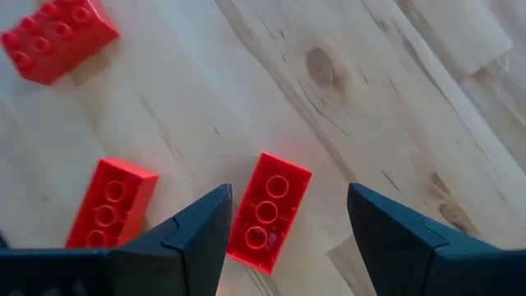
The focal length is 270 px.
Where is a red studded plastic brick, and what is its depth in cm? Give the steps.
Pixel: (108, 221)
Edge pixels: (84, 199), (141, 221)
Size in pixels = √((141 − 84)² + (221 − 199)²) = 61 px
Physical size ≈ 3.6 cm
Distance = focal length × physical size ÷ size in pixels = 270 × 3.6 ÷ 61 = 15.9 cm
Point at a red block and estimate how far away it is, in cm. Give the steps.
Pixel: (280, 179)
Edge pixels: (245, 263), (287, 162)
Size in pixels = √((287 − 245)² + (263 − 162)²) = 109 px
Physical size ≈ 6.3 cm
Distance = focal length × physical size ÷ size in pixels = 270 × 6.3 ÷ 109 = 15.6 cm
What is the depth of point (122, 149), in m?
0.182
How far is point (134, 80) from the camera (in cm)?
18.4
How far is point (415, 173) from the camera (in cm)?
17.0
